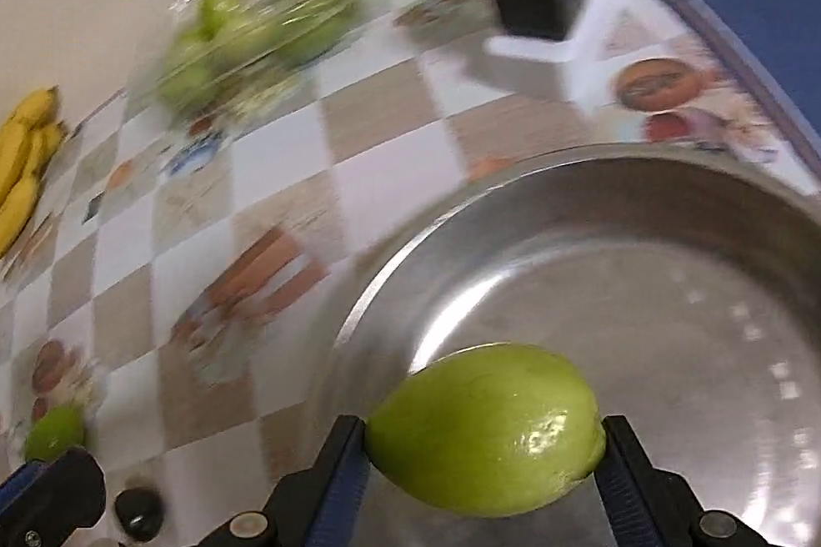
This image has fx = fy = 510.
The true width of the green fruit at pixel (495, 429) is 35 millimeters.
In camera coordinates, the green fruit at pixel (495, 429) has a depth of 95 millimeters.
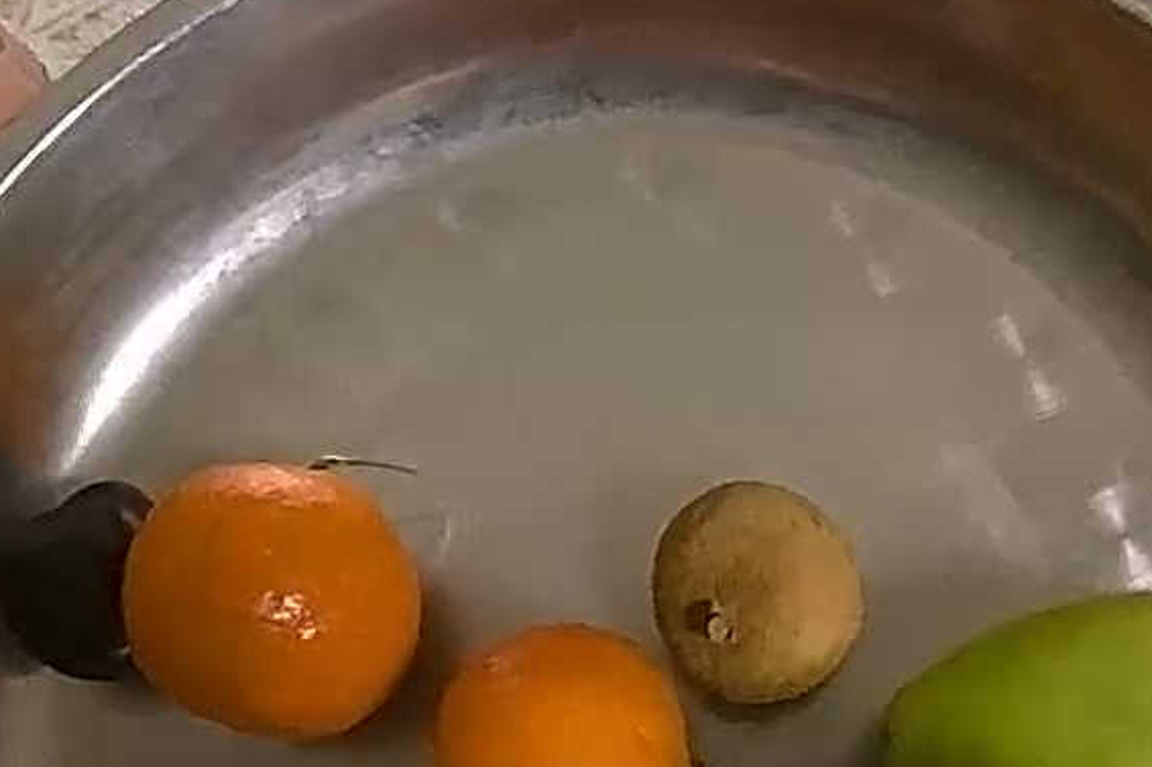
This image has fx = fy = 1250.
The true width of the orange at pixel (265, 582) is 36 millimeters.
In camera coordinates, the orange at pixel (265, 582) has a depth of 138 millimeters.
